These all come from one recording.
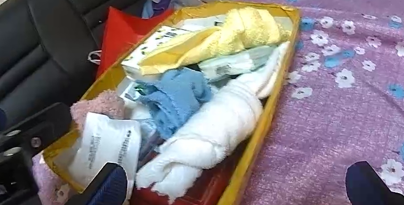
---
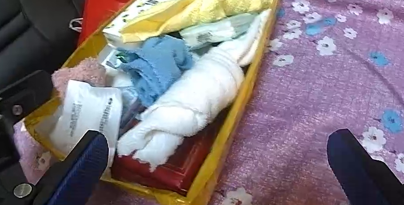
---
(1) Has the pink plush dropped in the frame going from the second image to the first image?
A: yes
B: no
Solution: A
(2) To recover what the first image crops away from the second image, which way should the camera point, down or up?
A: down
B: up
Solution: A
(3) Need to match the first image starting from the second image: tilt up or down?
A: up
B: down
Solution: A
